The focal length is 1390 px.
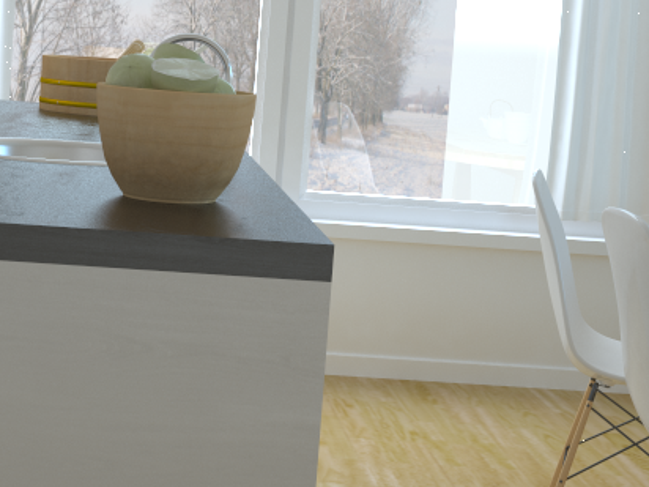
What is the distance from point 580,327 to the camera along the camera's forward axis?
11.8 ft

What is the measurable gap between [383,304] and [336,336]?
0.20 m

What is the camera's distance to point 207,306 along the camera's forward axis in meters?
1.48

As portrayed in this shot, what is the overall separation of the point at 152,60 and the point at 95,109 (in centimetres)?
167

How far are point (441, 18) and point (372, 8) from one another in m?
0.25

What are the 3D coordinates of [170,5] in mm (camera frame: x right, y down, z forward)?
(-542, -843, 4878)

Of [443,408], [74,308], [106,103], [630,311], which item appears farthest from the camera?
[443,408]

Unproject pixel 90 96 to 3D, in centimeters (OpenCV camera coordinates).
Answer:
(-57, -36, 337)

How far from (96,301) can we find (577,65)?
370 centimetres

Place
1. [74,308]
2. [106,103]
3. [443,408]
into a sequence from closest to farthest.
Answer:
[74,308], [106,103], [443,408]

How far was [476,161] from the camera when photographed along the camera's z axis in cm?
511

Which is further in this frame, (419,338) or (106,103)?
(419,338)

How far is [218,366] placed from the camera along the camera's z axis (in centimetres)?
149

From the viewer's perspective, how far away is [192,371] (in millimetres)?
1489

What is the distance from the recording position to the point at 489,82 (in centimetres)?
507

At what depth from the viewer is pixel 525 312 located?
5.12 m

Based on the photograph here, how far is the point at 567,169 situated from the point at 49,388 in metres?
3.68

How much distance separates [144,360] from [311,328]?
0.18 meters

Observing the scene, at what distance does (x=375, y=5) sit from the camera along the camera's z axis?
16.3 feet

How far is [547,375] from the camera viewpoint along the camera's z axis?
5154 mm

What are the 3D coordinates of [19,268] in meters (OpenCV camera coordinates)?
(-0.32, 0.03, 1.45)

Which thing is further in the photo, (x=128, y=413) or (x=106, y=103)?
(x=106, y=103)

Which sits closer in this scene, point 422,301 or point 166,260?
point 166,260
